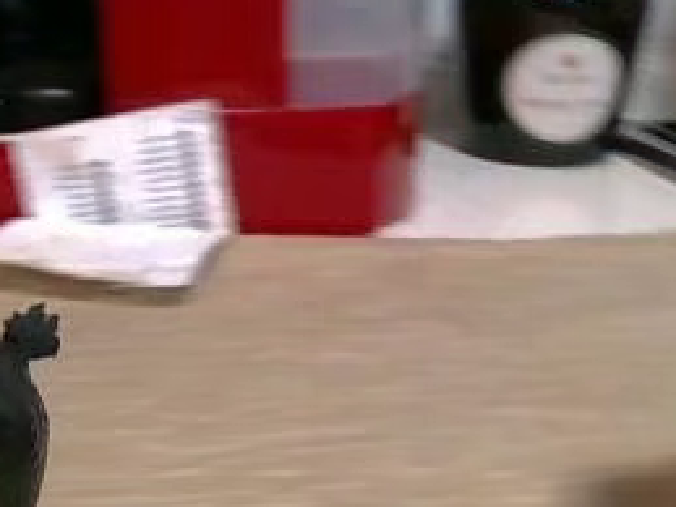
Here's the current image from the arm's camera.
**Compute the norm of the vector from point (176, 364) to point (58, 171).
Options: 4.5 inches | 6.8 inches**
4.5 inches

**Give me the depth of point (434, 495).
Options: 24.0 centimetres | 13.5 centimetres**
24.0 centimetres

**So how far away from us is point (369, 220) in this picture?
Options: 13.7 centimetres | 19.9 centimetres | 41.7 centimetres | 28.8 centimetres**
41.7 centimetres

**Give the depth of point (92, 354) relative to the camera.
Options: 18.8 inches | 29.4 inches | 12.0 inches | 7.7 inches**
12.0 inches

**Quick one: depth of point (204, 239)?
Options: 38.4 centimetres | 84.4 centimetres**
38.4 centimetres

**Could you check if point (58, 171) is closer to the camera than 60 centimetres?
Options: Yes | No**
Yes

